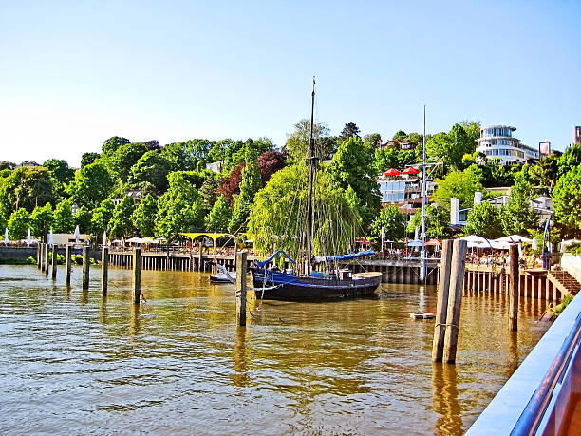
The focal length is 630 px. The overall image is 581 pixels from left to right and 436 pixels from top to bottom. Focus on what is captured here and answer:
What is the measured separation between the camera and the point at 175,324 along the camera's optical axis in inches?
1102

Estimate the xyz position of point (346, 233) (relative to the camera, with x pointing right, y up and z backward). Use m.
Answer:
(4.75, -1.30, -54.09)

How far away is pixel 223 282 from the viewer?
52406mm

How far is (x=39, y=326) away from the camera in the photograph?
26.5 m

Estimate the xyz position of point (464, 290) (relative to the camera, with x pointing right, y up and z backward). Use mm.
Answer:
(13676, -5664, -49625)

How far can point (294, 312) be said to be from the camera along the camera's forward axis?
3347cm

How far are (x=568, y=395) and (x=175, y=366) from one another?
15.5 m

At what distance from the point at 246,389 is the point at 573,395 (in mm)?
11733

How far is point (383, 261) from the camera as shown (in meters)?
59.7

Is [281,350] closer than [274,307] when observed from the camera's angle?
Yes

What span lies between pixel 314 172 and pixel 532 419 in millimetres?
45492

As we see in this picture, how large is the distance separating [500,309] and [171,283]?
90.8 feet

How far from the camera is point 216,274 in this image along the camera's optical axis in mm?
54219

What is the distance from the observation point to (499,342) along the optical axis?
24.6 meters

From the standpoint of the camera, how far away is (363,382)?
17531 mm

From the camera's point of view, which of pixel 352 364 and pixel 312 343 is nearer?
pixel 352 364

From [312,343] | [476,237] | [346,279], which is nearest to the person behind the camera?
[312,343]

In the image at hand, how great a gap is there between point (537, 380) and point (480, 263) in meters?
50.4

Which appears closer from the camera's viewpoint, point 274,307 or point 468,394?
point 468,394

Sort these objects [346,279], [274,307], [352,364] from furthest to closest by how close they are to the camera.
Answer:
[346,279] > [274,307] > [352,364]

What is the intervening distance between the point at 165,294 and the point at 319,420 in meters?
29.6

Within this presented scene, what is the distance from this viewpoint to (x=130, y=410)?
14.6 m

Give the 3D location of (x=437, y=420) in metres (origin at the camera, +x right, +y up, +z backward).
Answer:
(3.30, -4.55, -14.23)
